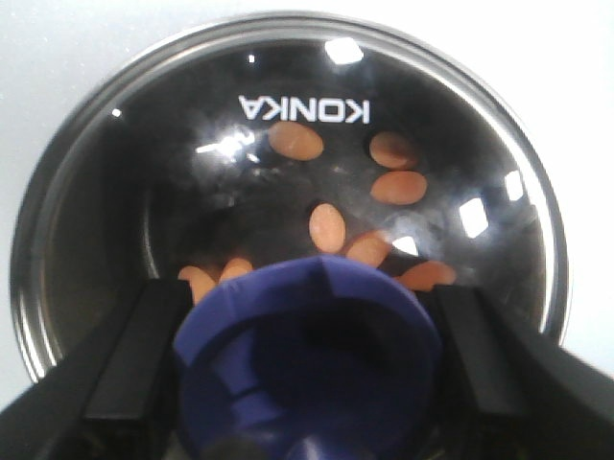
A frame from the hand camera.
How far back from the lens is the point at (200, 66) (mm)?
About 185mm
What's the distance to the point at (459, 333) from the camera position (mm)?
About 94mm
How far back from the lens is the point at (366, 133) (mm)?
About 222mm
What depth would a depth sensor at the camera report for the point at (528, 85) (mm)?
About 227mm
